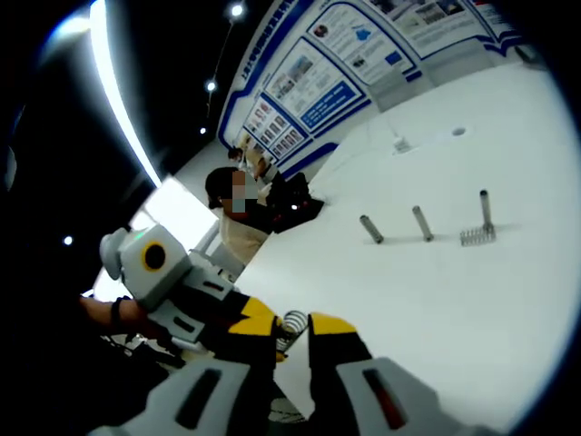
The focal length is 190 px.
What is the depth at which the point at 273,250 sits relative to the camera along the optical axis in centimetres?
62.6

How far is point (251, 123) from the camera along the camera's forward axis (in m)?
3.183

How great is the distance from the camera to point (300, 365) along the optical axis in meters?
0.224

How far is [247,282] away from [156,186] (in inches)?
168.87

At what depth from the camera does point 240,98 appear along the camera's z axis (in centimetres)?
276.4

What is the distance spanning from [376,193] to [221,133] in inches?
182.21

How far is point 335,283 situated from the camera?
1.004 feet

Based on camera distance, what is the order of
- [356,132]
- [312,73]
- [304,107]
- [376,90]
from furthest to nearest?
1. [304,107]
2. [312,73]
3. [376,90]
4. [356,132]

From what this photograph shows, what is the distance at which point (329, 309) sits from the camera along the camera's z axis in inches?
10.77

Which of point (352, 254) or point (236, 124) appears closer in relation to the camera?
point (352, 254)

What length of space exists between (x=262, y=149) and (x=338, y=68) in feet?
7.856

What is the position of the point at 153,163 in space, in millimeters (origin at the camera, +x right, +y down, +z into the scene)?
(-2839, -1261, 2962)

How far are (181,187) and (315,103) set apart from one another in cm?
338.8

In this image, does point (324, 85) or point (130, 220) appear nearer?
point (324, 85)

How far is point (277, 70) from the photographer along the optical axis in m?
1.959

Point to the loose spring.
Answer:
(473, 237)

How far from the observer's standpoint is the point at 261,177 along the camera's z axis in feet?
8.155

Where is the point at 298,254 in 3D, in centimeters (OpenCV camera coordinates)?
(1.2, 7.6, 48.2)
